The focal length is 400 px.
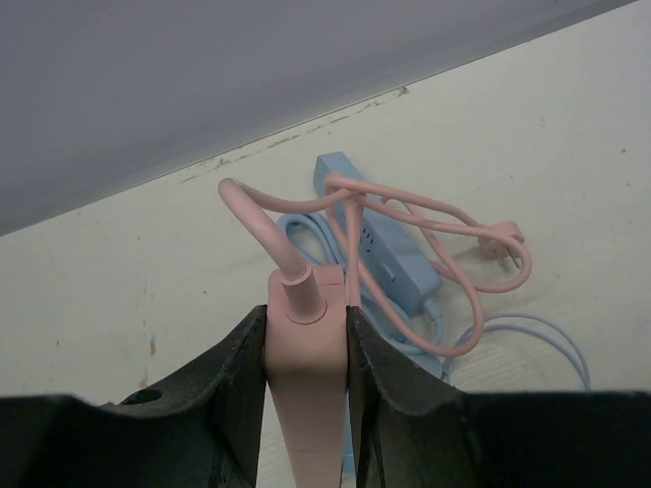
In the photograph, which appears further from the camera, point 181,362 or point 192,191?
point 192,191

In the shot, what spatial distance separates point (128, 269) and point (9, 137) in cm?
18.0

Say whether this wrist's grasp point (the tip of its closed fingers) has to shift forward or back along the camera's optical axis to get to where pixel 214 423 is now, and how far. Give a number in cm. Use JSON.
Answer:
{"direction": "back", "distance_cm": 7.6}

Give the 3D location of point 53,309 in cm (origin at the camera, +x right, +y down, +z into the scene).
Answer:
(-28.6, 6.4, 40.2)

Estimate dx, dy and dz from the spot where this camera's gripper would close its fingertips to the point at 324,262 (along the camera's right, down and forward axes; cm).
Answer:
(0.1, -1.0, 23.4)

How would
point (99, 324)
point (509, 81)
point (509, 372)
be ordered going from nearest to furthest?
point (509, 372) → point (99, 324) → point (509, 81)

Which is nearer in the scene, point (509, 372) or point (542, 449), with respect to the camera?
point (542, 449)

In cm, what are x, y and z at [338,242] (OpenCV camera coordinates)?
(0.6, -0.5, 38.0)

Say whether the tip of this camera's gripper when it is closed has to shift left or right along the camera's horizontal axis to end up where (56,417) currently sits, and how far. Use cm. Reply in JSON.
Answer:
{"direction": "left", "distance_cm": 1.6}

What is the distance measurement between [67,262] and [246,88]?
27.4 centimetres

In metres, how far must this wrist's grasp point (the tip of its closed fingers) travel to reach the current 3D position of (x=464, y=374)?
0.224

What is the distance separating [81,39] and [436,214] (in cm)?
36.3

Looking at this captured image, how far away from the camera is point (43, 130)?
40.8 cm

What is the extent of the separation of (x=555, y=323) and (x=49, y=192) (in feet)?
1.845

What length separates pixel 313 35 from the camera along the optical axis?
0.422 metres

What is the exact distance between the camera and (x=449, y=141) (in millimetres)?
428

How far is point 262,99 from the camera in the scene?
46.7 cm

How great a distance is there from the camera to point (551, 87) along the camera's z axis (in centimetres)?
44.3

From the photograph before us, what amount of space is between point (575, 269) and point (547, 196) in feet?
0.256

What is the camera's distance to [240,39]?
398 mm

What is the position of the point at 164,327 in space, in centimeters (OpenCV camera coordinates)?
(-16.0, 7.7, 37.6)

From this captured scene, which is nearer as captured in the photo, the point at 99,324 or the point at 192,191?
the point at 99,324

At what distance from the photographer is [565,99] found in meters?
0.433

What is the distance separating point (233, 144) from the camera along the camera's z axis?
0.476 m

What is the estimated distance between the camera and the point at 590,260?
0.350 meters

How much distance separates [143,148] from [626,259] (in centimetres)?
51.4

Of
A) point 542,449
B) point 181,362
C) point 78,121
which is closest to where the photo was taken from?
point 542,449
